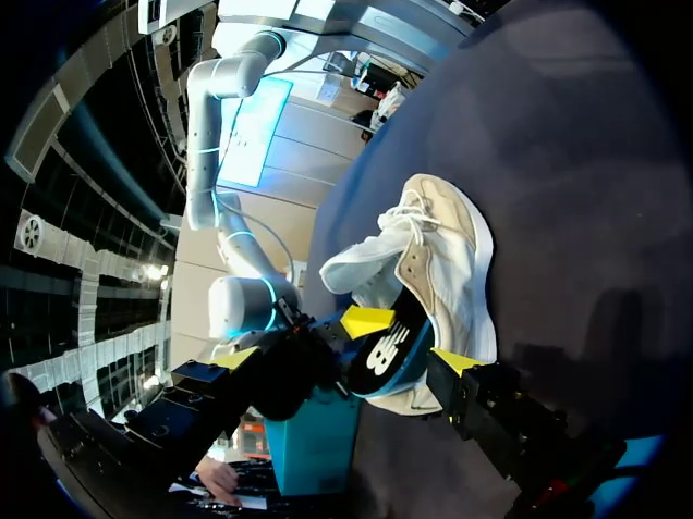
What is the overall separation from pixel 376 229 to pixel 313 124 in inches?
101.77

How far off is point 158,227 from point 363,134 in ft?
19.520

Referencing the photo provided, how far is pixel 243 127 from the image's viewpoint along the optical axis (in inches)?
64.36

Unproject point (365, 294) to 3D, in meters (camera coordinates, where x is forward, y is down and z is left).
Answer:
(0.229, 0.035, -0.019)

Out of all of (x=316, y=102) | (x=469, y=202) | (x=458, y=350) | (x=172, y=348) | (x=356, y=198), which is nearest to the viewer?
(x=458, y=350)

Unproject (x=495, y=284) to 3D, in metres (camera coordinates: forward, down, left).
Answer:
(0.200, 0.025, -0.152)

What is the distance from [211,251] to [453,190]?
2.276m

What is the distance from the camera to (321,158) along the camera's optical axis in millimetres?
2494

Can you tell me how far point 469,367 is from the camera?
7.2cm

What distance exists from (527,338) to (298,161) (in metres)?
2.609

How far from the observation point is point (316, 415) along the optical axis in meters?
0.337

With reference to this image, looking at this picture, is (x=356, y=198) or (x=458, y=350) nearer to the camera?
(x=458, y=350)

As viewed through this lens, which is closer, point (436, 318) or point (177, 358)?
point (436, 318)

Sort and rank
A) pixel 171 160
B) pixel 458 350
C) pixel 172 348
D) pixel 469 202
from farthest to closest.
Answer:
pixel 171 160 > pixel 172 348 > pixel 469 202 > pixel 458 350

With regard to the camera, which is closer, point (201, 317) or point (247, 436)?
point (201, 317)

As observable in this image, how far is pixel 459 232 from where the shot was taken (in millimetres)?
204

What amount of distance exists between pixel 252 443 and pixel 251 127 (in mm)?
4567

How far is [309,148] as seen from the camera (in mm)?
2439

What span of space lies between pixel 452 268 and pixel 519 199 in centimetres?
11.2

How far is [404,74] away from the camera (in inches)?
79.82

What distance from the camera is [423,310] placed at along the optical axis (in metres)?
0.177

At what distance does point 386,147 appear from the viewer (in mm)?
523

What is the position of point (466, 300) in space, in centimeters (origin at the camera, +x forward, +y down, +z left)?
(17.9, 3.6, -10.5)
